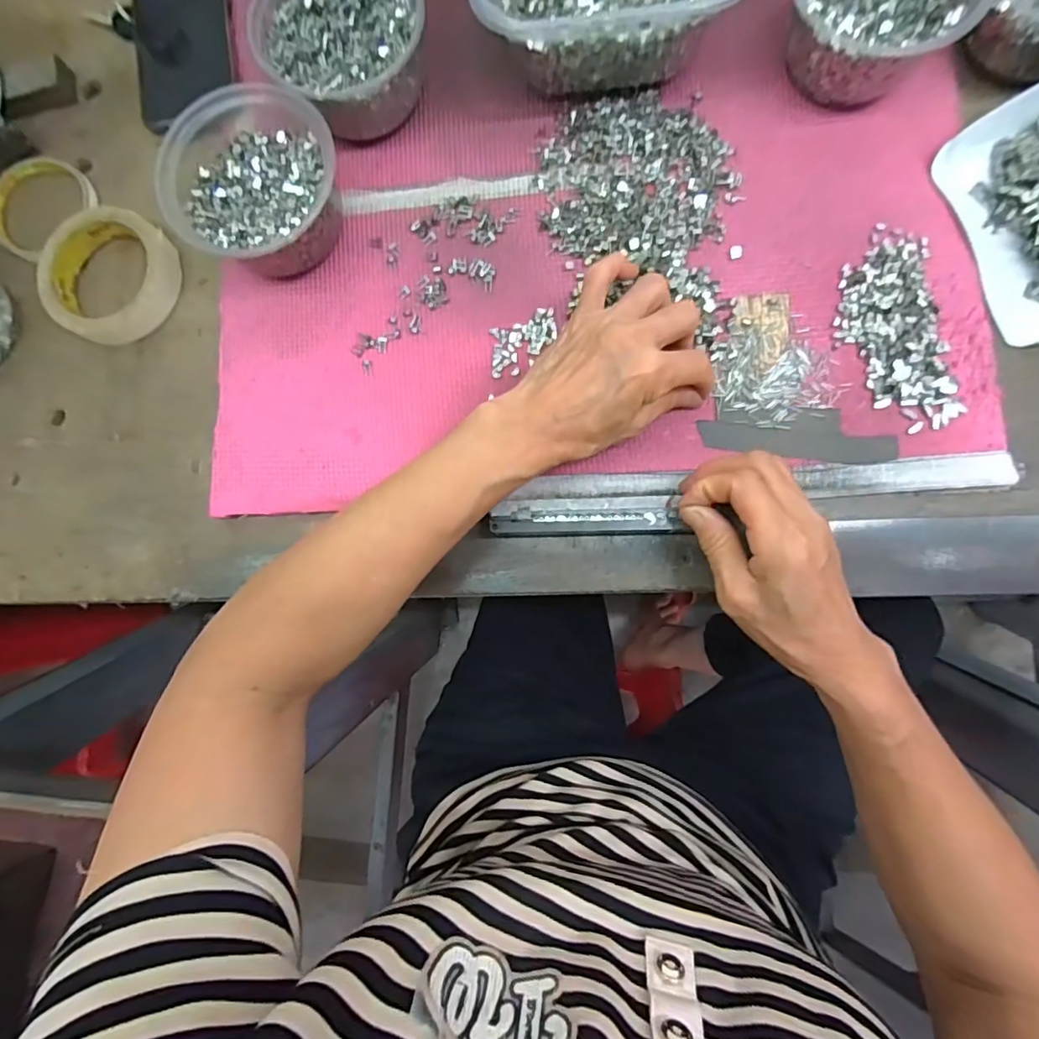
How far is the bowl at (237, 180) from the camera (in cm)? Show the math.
Edges: (263, 82), (263, 277)
Physical size ≈ 13.4 cm
Size in pixels = 277 - 82 = 195 px
Focal length ≈ 540 px
Depth = focal length × physical size / size in pixels = 540 × 13.4 / 195 = 37.1 cm
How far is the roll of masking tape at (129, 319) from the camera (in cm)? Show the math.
Edges: (35, 274), (182, 274)
Physical size ≈ 11.0 cm
Size in pixels = 182 - 35 = 147 px
Depth = focal length × physical size / size in pixels = 540 × 11.0 / 147 = 40.4 cm
